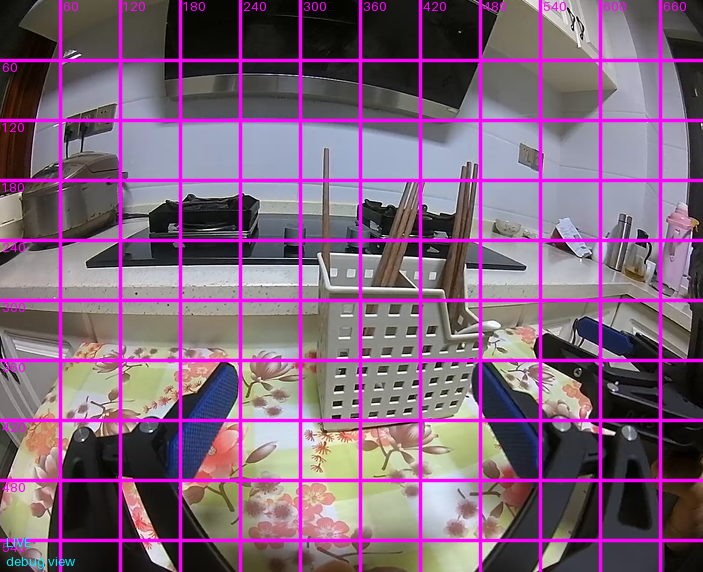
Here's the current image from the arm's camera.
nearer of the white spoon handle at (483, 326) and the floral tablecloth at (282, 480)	the floral tablecloth
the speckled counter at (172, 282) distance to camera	11.2 inches
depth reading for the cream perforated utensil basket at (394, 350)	8.3 inches
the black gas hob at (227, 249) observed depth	15.8 inches
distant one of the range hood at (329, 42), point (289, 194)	point (289, 194)
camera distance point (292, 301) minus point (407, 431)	2.8 inches
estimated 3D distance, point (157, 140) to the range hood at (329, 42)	23.5 inches
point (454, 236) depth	10.9 inches
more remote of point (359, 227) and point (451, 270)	point (359, 227)
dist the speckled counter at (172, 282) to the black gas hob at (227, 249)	5.1 inches
